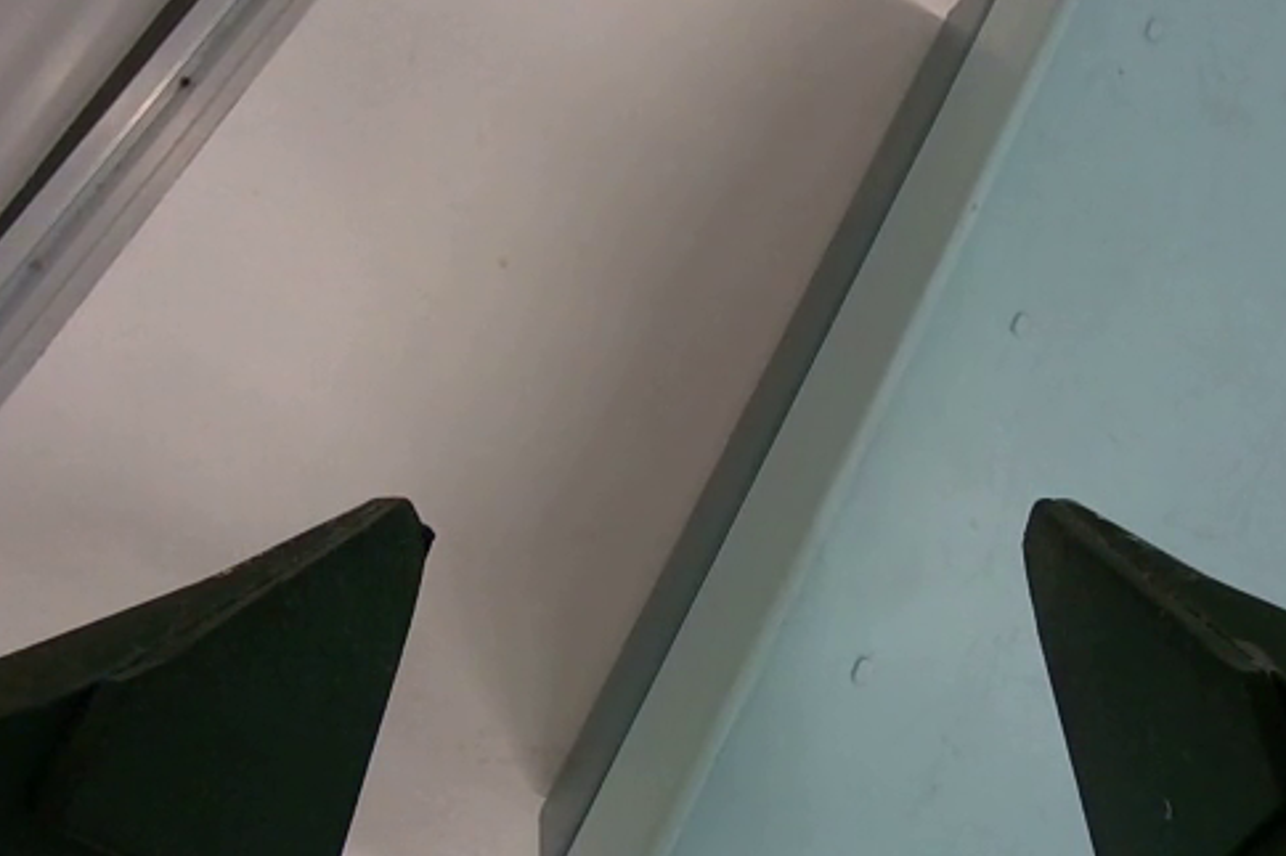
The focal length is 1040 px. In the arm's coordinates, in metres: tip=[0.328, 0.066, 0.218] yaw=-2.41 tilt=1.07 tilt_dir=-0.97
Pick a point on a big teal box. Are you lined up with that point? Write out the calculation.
Big teal box: pixel (1239, 263)
Spot straight below the gripper: (617, 559)
Offset right in the image ≈ 0.127 m
Offset up in the image ≈ 0.062 m
Image right, in the arm's axes = (cos(yaw), sin(yaw)) = (cos(-2.41), sin(-2.41)) = (-0.744, -0.668)
Image up, in the arm's axes = (-sin(yaw), cos(yaw)) = (0.668, -0.744)
Move = offset right × image right + offset up × image up = 0.127 × (-0.744, -0.668) + 0.062 × (0.668, -0.744) = (-0.053, -0.131) m
New position = tip + move = (0.328, 0.066) + (-0.053, -0.131) = (0.275, -0.065) m
Distance to move = √((-0.053)² + (-0.131)²) = 0.141 m
Lined up (within 0.02 m)? 0.141 ≥ 0.02, so no
